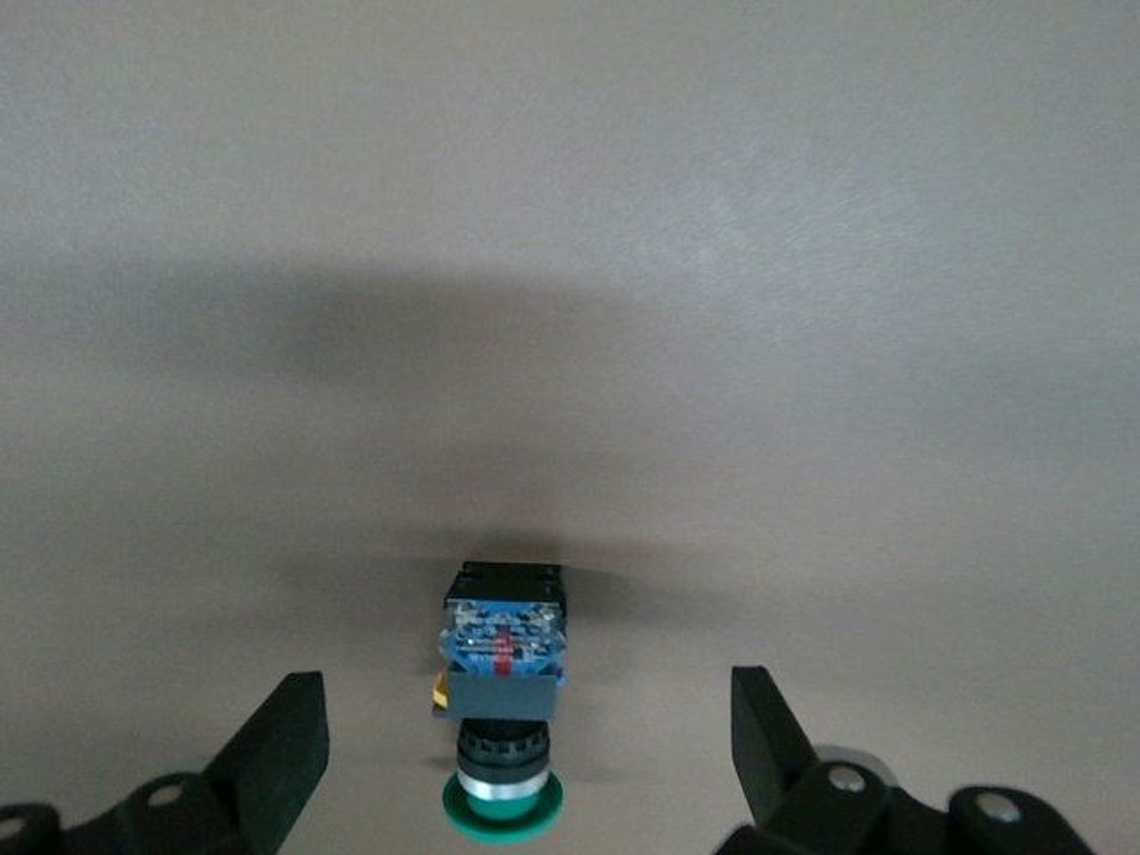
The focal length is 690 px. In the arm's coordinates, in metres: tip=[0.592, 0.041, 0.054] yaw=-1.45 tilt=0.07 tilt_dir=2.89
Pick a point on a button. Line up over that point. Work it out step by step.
Button: at (503, 704)
Spot straight below the gripper: (538, 620)
Gap right in the picture ≈ -0.011 m
Gap up in the picture ≈ -0.025 m
Picture right, in the arm's axes = (cos(yaw), sin(yaw)) = (cos(-1.45), sin(-1.45)) = (0.121, -0.993)
Picture up, in the arm's axes = (-sin(yaw), cos(yaw)) = (0.993, 0.121)
Move = gap right · picture right + gap up · picture up = -0.011 · (0.121, -0.993) + (-0.025) · (0.993, 0.121) = (-0.026, 0.008) m
New position = tip + move = (0.592, 0.041) + (-0.026, 0.008) = (0.566, 0.049) m
Distance to move = √((-0.026)² + 0.008²) = 0.027 m
Lined up to begin with (within 0.02 m)? 0.027 ≥ 0.02, so no
